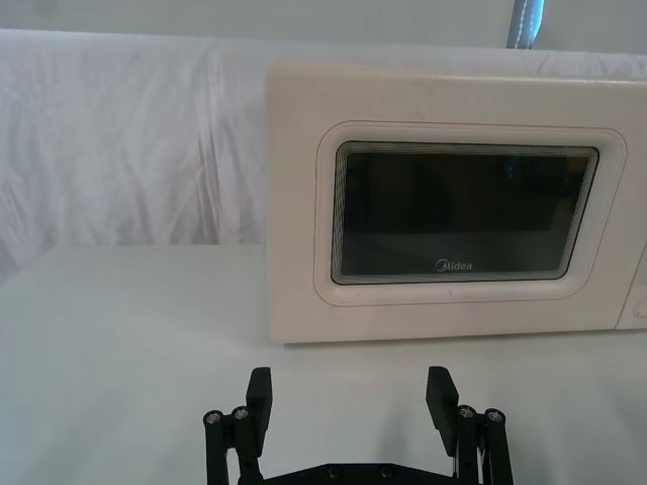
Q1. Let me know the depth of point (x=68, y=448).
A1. The camera depth at point (x=68, y=448) is 0.291 metres.

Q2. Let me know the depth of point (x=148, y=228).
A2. The camera depth at point (x=148, y=228) is 0.691 metres.

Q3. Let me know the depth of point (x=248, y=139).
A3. The camera depth at point (x=248, y=139) is 0.653 metres.

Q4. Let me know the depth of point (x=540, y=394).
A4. The camera depth at point (x=540, y=394) is 0.342 metres.

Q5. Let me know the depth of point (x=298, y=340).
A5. The camera depth at point (x=298, y=340) is 0.375 metres.

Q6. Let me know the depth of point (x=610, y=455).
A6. The camera depth at point (x=610, y=455) is 0.290 metres.

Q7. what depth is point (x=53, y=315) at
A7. Along the camera's viewing axis, point (x=53, y=315) is 0.445 metres out.

